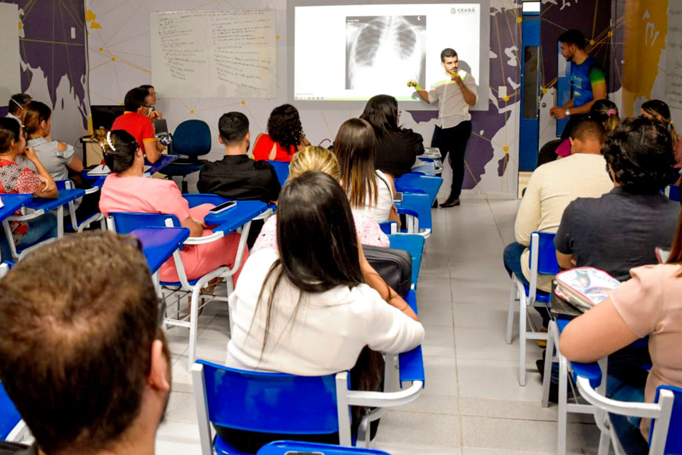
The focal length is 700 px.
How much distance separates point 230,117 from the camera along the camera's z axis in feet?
13.2

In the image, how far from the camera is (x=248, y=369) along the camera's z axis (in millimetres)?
1851

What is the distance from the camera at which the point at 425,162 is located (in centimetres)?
523

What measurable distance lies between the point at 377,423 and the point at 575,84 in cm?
514

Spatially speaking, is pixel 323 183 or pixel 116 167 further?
pixel 116 167

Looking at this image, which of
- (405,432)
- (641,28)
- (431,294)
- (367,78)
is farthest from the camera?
(367,78)

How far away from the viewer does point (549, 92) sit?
9.28 m

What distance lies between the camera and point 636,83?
681 cm

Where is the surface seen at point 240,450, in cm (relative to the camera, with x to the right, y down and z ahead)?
(-26, 59, 185)

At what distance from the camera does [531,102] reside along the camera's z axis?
31.4ft

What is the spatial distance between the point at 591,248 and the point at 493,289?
2.19 m

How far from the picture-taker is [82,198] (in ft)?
17.1

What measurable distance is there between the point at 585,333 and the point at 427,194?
2.30 meters

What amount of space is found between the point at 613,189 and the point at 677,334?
0.88 meters

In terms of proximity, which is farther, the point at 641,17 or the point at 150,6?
the point at 150,6

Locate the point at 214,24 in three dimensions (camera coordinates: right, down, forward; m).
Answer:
(-1.44, -2.31, 7.98)

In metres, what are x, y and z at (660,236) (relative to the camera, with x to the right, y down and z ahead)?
(1.12, 0.03, 2.45)

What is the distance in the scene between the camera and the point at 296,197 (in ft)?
5.66

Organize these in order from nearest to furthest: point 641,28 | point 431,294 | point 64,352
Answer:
point 64,352 < point 431,294 < point 641,28

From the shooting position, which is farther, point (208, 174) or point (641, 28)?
point (641, 28)

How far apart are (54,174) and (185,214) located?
6.60 feet

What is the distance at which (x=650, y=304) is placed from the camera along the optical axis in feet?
5.54

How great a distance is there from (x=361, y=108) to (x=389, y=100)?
330 centimetres
